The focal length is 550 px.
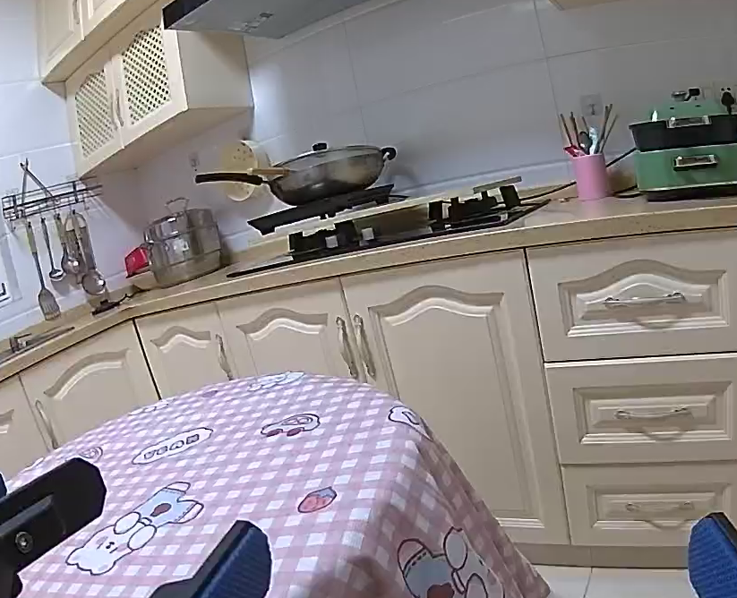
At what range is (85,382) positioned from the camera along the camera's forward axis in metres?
1.44

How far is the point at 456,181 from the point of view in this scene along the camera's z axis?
156.9cm

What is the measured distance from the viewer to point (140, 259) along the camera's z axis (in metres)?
2.08

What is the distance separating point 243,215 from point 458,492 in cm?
172.6

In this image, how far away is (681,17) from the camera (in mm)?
1128

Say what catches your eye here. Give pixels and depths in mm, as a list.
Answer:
- round table (316, 464): 429 mm

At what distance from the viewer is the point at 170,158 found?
2169 millimetres

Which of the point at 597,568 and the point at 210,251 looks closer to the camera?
the point at 597,568

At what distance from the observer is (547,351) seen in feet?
3.22

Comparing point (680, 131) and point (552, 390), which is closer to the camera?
point (680, 131)

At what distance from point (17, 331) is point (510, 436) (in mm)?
1769

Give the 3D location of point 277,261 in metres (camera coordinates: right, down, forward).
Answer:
(-0.244, -0.101, 1.462)

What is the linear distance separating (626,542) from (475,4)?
1.45 m

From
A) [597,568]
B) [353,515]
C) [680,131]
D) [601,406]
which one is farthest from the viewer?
[597,568]

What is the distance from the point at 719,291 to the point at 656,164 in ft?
0.91

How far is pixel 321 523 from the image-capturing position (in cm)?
33.9

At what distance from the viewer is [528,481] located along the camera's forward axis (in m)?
1.08

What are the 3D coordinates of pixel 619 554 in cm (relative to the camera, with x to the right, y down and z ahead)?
(53.5, 55.7, 102.4)
